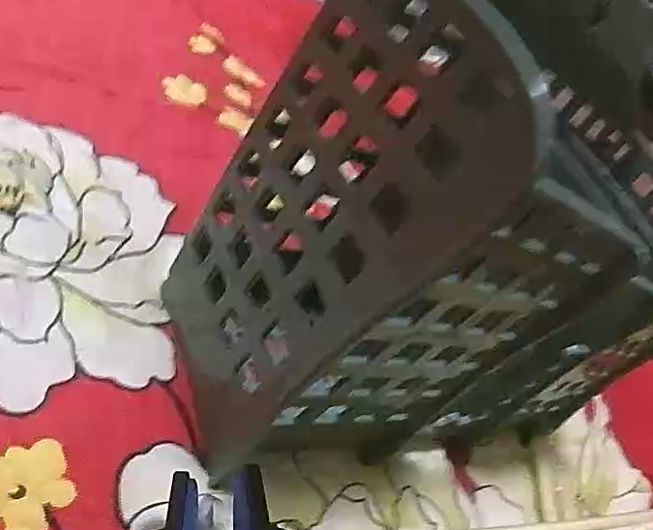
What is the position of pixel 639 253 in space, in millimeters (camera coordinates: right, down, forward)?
(74, -5, 127)

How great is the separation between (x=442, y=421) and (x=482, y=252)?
0.322ft

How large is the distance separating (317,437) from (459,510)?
66 millimetres

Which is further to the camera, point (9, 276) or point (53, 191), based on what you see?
point (53, 191)

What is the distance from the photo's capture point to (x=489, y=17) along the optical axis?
9.6cm

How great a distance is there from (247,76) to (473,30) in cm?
21.3

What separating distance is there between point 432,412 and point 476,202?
0.294 ft

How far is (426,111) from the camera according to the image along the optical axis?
106 millimetres

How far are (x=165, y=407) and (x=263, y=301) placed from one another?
3.9 centimetres

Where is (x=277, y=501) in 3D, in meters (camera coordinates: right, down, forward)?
(-0.012, 0.061, 0.146)

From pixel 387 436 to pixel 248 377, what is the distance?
0.058 metres

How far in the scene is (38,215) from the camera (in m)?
0.159

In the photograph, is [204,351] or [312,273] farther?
[204,351]

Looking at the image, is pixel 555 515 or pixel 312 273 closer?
pixel 312 273

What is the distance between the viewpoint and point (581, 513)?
9.37 inches

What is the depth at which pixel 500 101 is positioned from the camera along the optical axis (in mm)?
93

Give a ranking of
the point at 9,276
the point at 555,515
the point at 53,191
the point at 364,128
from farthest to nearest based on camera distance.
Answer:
the point at 555,515, the point at 53,191, the point at 9,276, the point at 364,128

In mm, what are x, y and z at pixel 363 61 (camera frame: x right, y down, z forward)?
(9, -43, 121)

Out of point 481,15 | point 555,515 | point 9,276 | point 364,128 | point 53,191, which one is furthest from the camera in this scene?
point 555,515

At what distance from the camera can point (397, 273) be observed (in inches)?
4.22

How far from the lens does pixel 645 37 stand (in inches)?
7.12

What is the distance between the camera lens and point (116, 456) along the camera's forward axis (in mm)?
129

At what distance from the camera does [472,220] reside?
9.6cm
